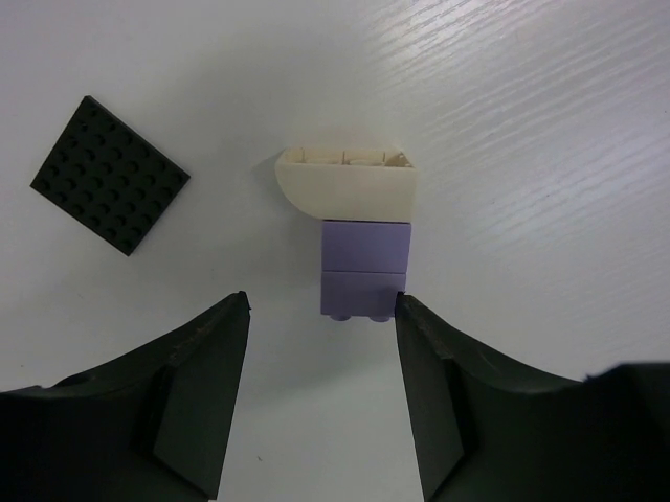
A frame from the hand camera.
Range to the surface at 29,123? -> 161 millimeters.
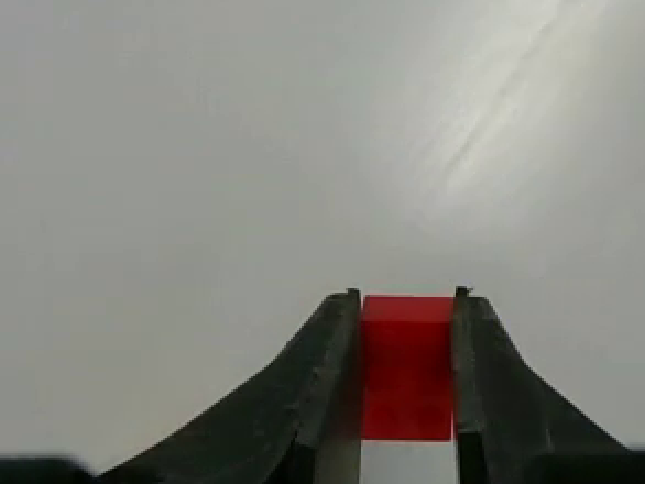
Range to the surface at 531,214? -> 294 millimeters.
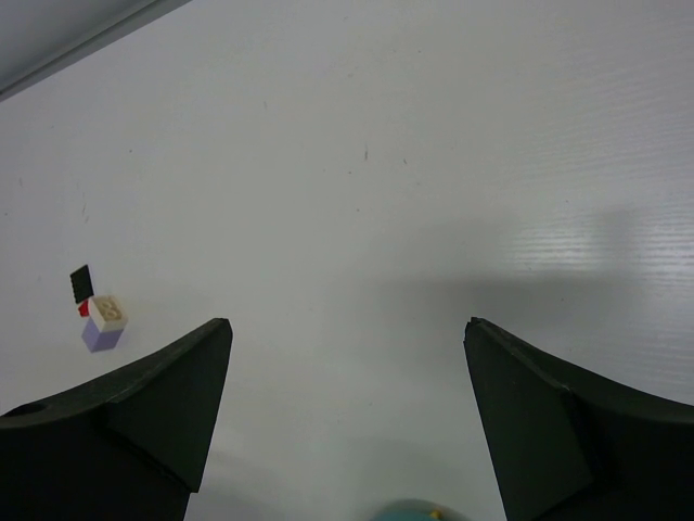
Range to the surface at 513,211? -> 314 millimeters.
